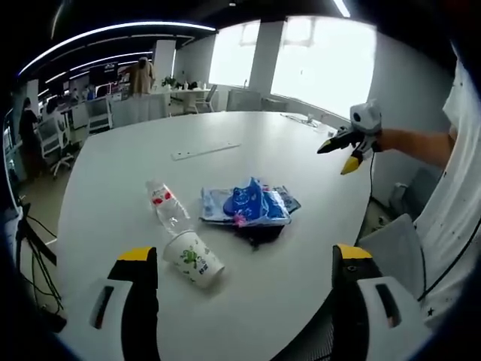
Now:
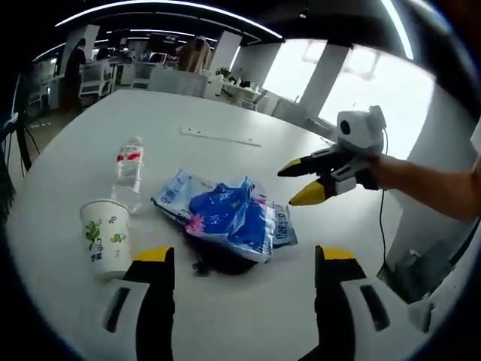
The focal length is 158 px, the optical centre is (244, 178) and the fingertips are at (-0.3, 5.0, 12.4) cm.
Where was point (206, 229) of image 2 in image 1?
[249, 219]
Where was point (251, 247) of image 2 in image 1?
[279, 217]
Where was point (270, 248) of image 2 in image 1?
[287, 214]
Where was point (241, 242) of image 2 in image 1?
[272, 217]
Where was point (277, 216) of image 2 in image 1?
[281, 194]
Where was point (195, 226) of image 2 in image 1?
[240, 221]
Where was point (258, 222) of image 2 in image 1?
[273, 203]
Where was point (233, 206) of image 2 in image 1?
[253, 199]
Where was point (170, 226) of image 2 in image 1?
[219, 230]
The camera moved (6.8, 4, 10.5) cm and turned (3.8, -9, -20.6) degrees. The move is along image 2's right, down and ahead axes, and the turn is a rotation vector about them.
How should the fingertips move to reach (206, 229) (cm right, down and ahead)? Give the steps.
In image 1: (249, 219)
Lens distortion: small
Corrected for the turn = (249, 219) rotated by (-3.8, 9, 20.6) degrees = (257, 234)
Shift in x = 257 − 206 = 51 px
Pixels from centre = 257 − 244 = 13 px
Depth = (focal length × move right − pixels from centre × move ahead) ÷ shift = (158 × 6.8 − 13 × 10.5) ÷ 51 = (1074.4 − 136.5) ÷ 51 = 937.9 ÷ 51 = 18.4 cm
Right of the camera ≈ -4.7 cm
Down from the camera ≈ 6.2 cm
From the fingertips = (right, down, depth) − fingertips = (-4.7, 6.2, 18.4) − (-0.3, 5.0, 12.4) = (-4.4, 1.2, 6.0) cm
Between the fingers? no
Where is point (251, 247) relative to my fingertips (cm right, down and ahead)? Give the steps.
In image 1: (279, 217)
Lens distortion: small
Corrected for the turn = (279, 217) rotated by (-3.8, 9, 20.6) degrees = (287, 245)
Shift in x = 287 − 251 = 36 px
Pixels from centre = 287 − 244 = 43 px
Depth = (focal length × move right − pixels from centre × move ahead) ÷ shift = (158 × 6.8 − 43 × 10.5) ÷ 36 = (1074.4 − 451.5) ÷ 36 = 622.9 ÷ 36 = 17.3 cm
Right of the camera ≈ 0.8 cm
Down from the camera ≈ 8.0 cm
From the fingertips = (right, down, depth) − fingertips = (0.8, 8.0, 17.3) − (-0.3, 5.0, 12.4) = (1.1, 3.0, 4.9) cm
Between the fingers? no
